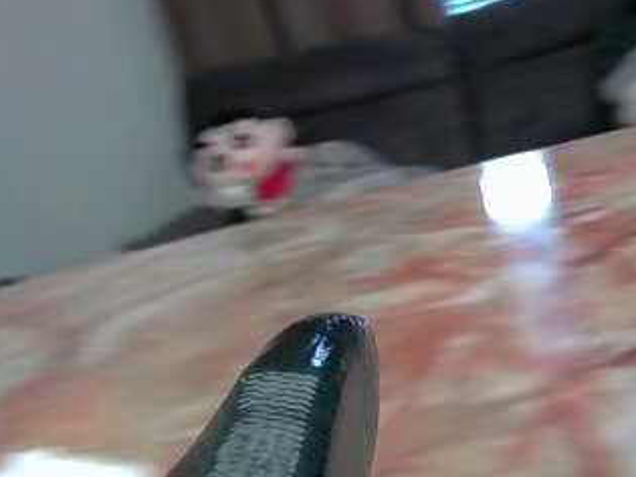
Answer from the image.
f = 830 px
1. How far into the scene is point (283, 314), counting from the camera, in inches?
22.5 in.
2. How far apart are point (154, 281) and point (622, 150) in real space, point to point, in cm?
About 46.5 cm.
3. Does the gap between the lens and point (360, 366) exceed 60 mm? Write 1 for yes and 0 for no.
1
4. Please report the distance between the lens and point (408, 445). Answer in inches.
Its depth is about 13.5 in.
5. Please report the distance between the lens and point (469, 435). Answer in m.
I'd estimate 0.335 m.
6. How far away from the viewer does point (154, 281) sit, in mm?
I'd estimate 800 mm.
